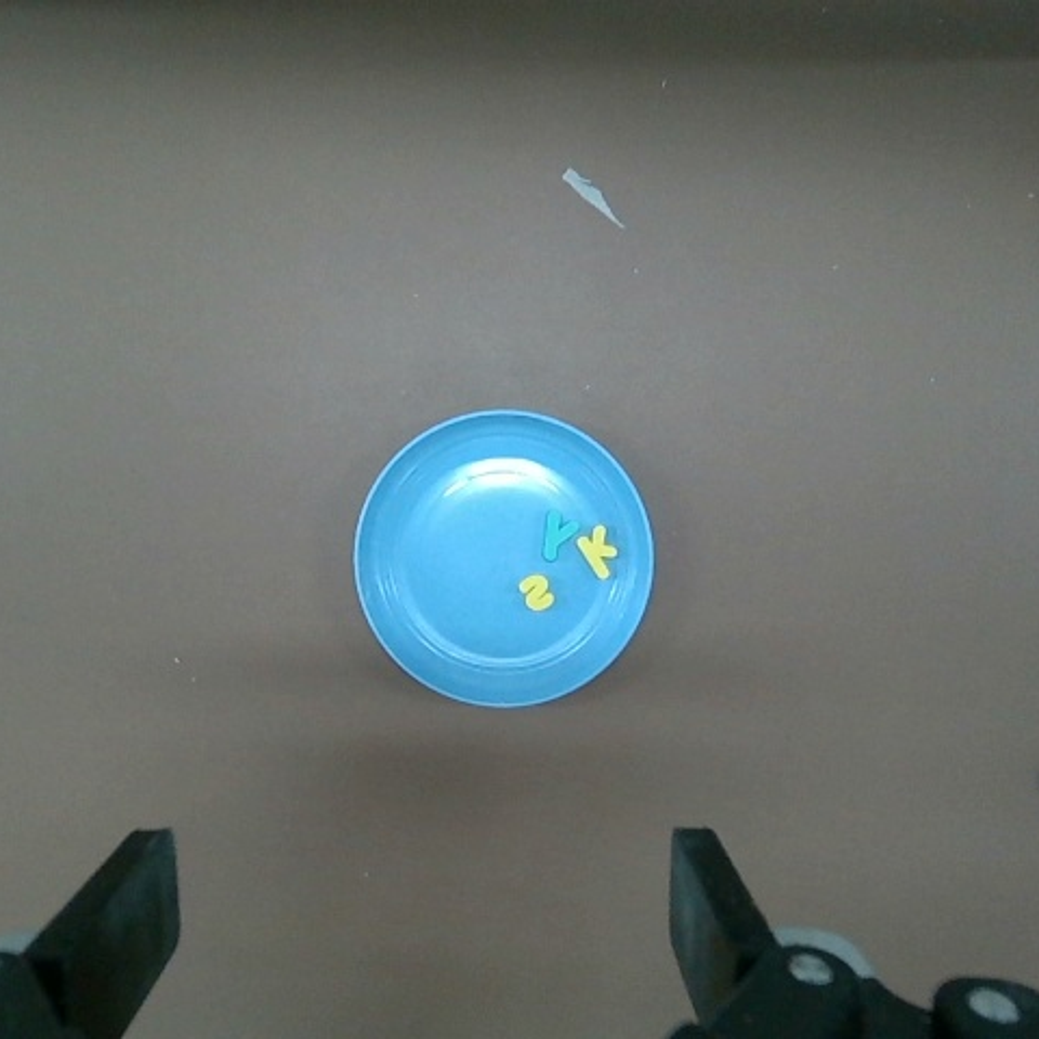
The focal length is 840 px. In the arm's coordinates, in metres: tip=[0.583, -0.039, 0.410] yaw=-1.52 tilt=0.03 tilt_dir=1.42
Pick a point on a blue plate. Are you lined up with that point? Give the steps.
Blue plate: pixel (451, 561)
Spot straight below the gripper: (483, 570)
Offset right in the picture ≈ -0.022 m
Offset up in the picture ≈ 0.006 m
Picture right, in the arm's axes = (cos(yaw), sin(yaw)) = (cos(-1.52), sin(-1.52)) = (0.051, -0.999)
Picture up, in the arm's axes = (-sin(yaw), cos(yaw)) = (0.999, 0.051)
Move = offset right × picture right + offset up × picture up = -0.022 × (0.051, -0.999) + 0.006 × (0.999, 0.051) = (0.005, 0.022) m
New position = tip + move = (0.583, -0.039) + (0.005, 0.022) = (0.588, -0.017) m
Length of the move = √(0.005² + 0.022²) = 0.023 m
Lined up (within 0.02 m)? 0.023 ≥ 0.02, so no
